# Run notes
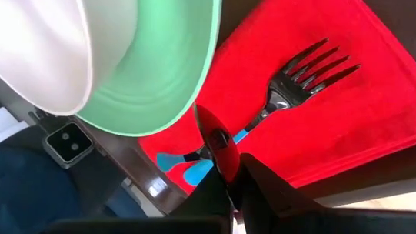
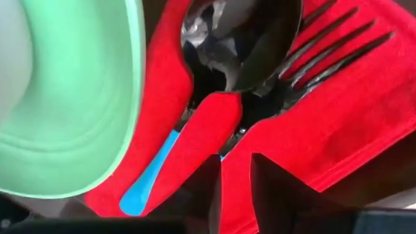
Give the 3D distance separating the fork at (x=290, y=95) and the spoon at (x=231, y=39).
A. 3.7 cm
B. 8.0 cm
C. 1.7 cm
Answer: A.
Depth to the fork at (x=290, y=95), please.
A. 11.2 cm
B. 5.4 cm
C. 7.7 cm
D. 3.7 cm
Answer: A.
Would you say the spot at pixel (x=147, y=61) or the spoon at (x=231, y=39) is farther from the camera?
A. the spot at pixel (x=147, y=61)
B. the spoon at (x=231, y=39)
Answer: A.
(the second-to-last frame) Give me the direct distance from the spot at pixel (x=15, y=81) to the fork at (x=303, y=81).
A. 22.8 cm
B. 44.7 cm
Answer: A.
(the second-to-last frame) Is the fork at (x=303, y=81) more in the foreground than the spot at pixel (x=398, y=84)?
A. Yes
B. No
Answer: B.
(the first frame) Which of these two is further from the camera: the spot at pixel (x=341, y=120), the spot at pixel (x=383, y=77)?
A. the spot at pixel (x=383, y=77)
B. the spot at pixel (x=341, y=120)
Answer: B.
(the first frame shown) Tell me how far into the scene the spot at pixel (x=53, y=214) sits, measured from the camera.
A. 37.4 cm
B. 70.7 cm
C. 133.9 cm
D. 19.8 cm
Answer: B.
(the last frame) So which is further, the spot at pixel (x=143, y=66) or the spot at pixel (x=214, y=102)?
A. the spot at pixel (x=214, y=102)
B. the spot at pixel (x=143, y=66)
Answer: A.
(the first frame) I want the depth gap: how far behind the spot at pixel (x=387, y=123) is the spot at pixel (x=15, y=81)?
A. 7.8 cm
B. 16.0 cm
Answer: A.
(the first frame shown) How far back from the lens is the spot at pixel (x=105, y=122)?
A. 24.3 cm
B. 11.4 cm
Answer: A.
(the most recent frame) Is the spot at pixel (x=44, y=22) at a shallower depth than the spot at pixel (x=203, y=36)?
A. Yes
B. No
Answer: B.
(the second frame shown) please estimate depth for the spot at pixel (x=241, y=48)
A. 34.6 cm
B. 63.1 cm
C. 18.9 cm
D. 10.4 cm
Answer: D.
